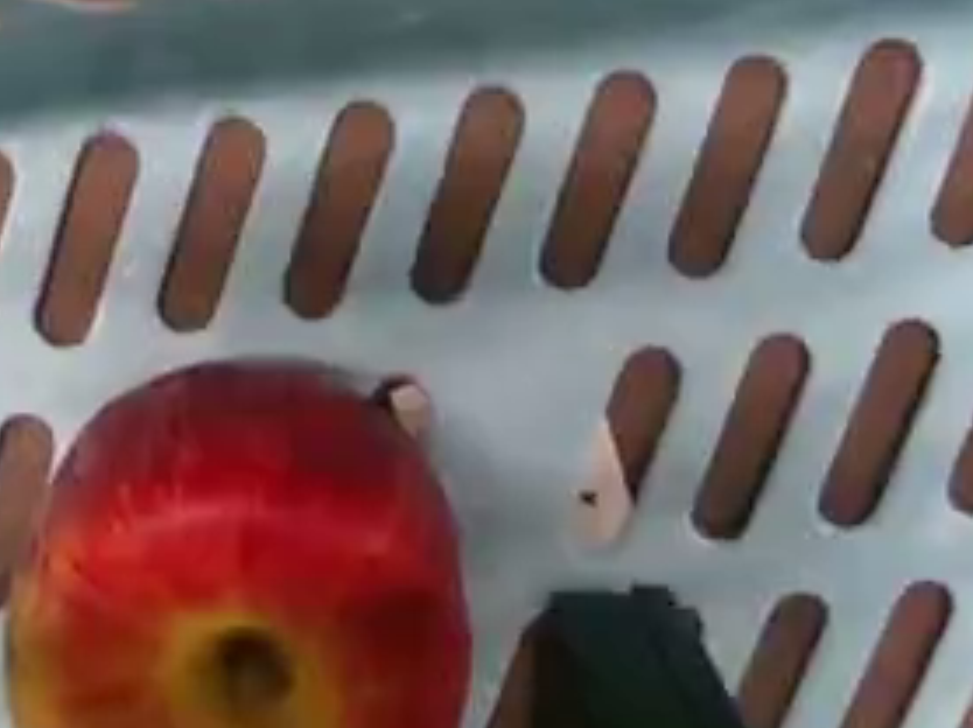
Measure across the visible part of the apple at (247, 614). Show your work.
Physical span ≈ 6.3 cm
Endpoints: (8, 614), (463, 614)
Apparent span = 463 − 8 = 455 px
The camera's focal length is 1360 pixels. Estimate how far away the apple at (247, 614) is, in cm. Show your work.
Depth = focal length × physical span ÷ apparent span = 1360 × 6.3 ÷ 455 = 18.8 cm
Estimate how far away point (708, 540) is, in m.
0.23
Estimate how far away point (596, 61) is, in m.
0.22
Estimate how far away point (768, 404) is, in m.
0.23
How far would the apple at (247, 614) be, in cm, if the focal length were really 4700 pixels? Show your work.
Depth = focal length × physical span ÷ apparent span = 4700 × 6.3 ÷ 455 = 65.1 cm
